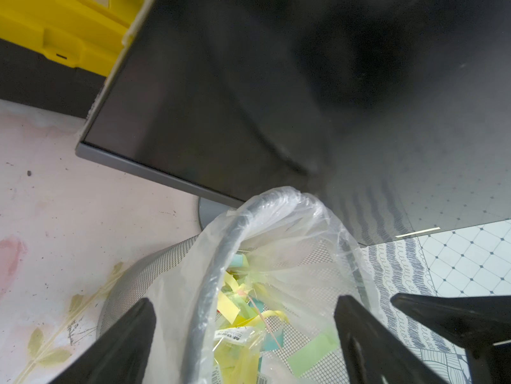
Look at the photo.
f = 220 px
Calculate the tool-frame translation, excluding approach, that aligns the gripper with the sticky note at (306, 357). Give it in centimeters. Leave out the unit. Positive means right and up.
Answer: [7.0, -19.1]
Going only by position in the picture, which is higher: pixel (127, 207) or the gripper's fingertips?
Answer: pixel (127, 207)
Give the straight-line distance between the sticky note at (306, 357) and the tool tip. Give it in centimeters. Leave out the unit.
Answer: 21.8
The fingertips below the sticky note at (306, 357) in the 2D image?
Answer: no
